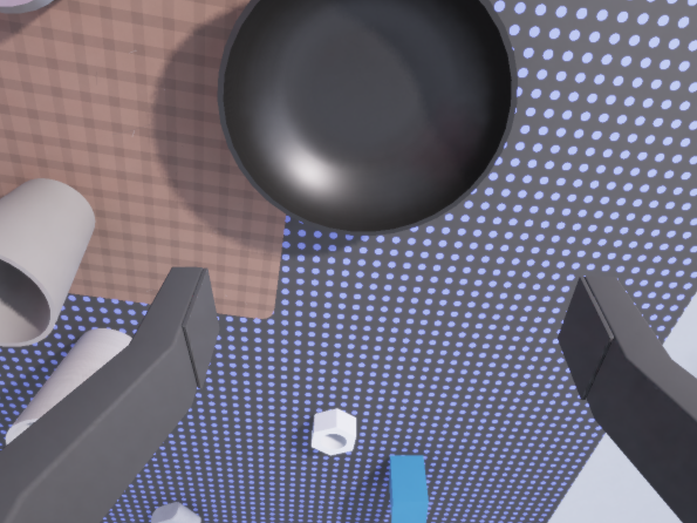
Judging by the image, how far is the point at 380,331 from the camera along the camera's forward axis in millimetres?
429

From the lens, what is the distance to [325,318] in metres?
0.421

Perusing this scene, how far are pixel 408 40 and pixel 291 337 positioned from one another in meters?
0.245

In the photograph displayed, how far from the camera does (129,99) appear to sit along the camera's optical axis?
31.3cm

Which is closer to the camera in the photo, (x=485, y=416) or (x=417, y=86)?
(x=417, y=86)

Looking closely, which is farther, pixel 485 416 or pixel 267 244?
pixel 485 416

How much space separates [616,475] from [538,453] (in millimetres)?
1828

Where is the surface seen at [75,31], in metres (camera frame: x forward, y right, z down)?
(0.290, -0.148, -0.125)

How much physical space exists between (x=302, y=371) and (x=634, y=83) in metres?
0.319

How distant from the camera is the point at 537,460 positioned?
53.8 centimetres

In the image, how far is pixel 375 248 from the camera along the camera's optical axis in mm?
379

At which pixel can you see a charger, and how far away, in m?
(176, 520), 0.581 m

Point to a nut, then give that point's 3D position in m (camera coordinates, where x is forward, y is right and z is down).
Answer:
[334, 425], at (0.477, -0.013, 0.146)

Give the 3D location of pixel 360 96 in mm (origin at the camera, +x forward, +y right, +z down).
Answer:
(307, 7, -94)

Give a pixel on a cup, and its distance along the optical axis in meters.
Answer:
[36,245], 0.294 meters

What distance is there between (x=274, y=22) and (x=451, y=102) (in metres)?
0.106

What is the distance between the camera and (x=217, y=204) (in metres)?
0.357

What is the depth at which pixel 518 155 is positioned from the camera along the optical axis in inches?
13.17

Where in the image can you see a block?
[408, 491]

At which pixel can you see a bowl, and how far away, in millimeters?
(367, 101), 309 millimeters

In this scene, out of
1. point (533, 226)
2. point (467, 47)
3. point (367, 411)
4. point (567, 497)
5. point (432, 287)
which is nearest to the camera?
point (467, 47)

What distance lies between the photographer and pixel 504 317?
419 mm
